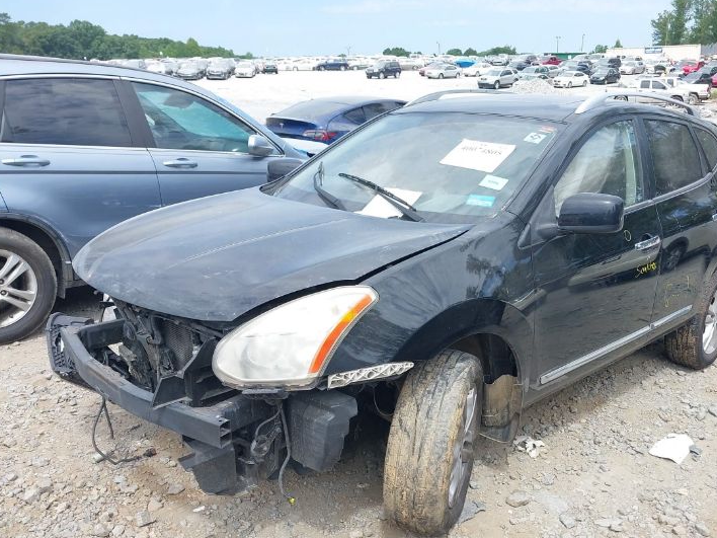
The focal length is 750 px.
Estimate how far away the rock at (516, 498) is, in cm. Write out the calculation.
Edge pixels: (505, 501), (530, 496)
Real size ≈ 11.7 cm
Size in the image = √((530 - 505)² + (501 - 496)²) = 25 px
Depth = focal length · real size / size in the image = 750 · 11.7 / 25 = 351.0 cm
